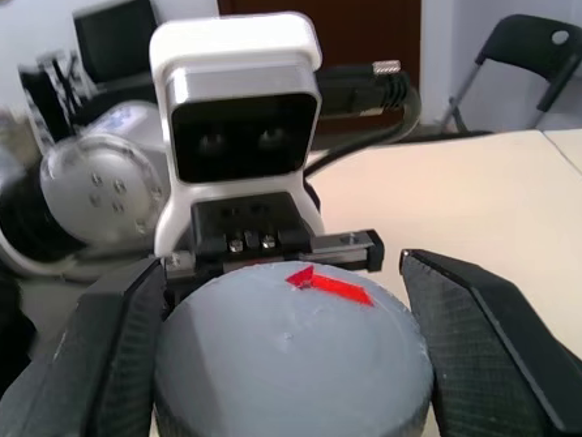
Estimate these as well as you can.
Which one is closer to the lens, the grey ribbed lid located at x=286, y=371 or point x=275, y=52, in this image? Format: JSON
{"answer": "grey ribbed lid located at x=286, y=371"}
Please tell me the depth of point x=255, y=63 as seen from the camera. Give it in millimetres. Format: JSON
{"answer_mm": 140}
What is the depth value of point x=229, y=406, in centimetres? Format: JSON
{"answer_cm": 8}
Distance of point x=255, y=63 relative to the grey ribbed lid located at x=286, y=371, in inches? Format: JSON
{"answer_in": 4}
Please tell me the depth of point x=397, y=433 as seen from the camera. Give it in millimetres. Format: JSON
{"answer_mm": 76}
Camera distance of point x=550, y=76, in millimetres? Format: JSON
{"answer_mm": 1108}
